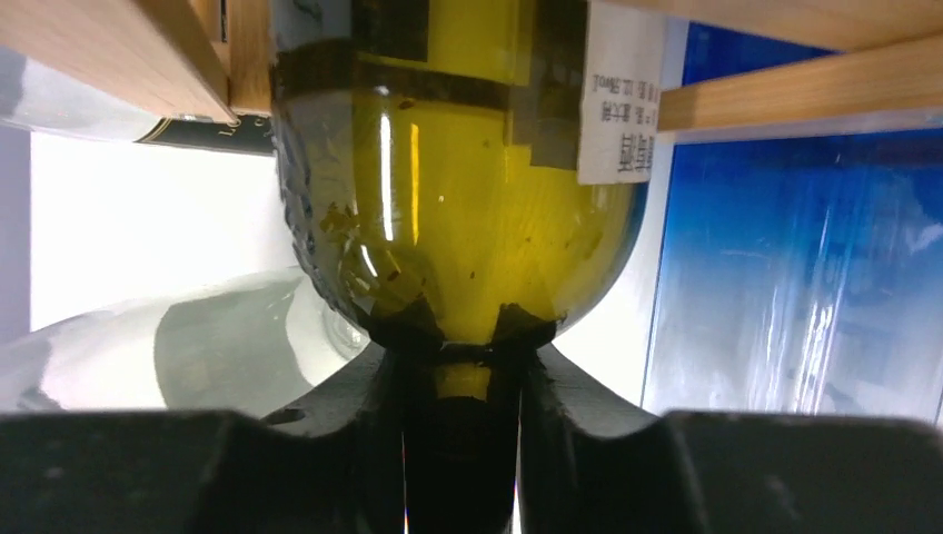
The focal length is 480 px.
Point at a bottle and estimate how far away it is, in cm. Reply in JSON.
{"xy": [443, 119], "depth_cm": 7.5}
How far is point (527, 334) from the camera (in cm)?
9.4
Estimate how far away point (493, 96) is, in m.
0.075
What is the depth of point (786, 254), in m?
0.204
